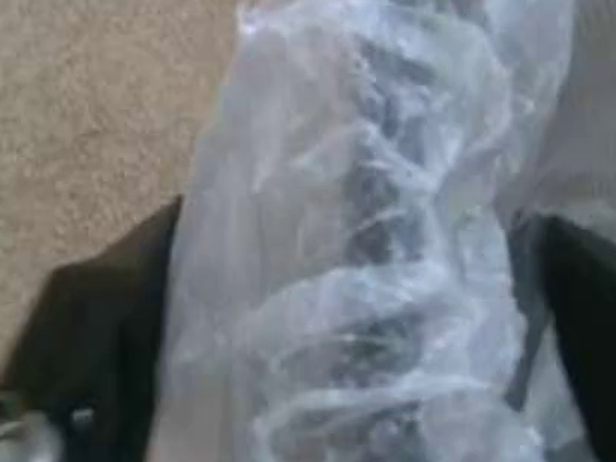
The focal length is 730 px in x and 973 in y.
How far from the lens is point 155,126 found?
338 millimetres

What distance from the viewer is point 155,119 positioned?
0.34 meters

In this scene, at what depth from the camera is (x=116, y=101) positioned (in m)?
0.34

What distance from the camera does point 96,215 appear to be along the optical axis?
1.072ft

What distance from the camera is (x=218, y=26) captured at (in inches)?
13.85

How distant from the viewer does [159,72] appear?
34.5cm

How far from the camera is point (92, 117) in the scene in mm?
337

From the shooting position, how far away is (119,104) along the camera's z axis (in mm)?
339

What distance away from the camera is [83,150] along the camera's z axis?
33.3 cm
